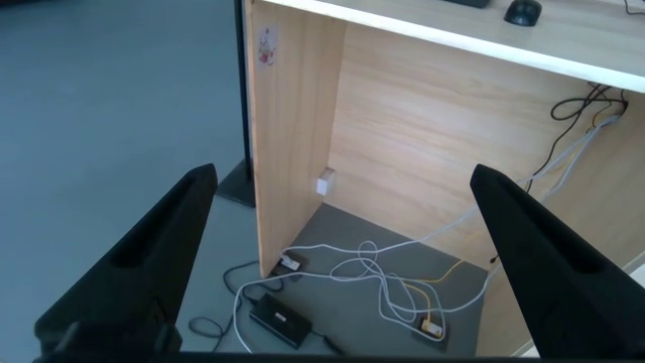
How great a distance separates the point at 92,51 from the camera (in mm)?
2325

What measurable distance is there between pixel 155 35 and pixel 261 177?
7.435ft

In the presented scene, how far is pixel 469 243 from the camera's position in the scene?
50.33 inches

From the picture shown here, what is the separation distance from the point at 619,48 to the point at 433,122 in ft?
1.848

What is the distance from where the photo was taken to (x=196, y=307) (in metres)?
1.128

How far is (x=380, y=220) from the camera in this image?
1.403m

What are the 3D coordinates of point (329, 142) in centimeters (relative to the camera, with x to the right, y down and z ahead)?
(2.8, -16.3, 124.0)

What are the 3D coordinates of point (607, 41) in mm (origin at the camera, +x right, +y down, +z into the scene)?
(436, -221, 509)

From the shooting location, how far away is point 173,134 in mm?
1774

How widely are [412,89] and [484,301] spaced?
79.2 cm

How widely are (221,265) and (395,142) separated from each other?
770 millimetres

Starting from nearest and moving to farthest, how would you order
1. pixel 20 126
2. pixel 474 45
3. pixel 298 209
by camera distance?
pixel 474 45
pixel 298 209
pixel 20 126

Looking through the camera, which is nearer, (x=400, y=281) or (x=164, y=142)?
(x=400, y=281)

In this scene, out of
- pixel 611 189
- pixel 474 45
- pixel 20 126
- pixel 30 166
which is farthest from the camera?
pixel 20 126

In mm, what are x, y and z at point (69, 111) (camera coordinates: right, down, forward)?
(-1412, -423, 1867)

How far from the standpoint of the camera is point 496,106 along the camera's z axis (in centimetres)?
93.8

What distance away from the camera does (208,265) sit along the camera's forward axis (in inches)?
48.65

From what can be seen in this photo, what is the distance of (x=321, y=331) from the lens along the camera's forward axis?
111.2 centimetres

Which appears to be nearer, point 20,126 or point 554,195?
point 554,195

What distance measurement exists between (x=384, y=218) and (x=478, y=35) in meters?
0.979

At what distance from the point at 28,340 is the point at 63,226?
455mm

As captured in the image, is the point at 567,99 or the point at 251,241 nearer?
the point at 567,99

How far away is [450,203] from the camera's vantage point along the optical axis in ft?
3.936
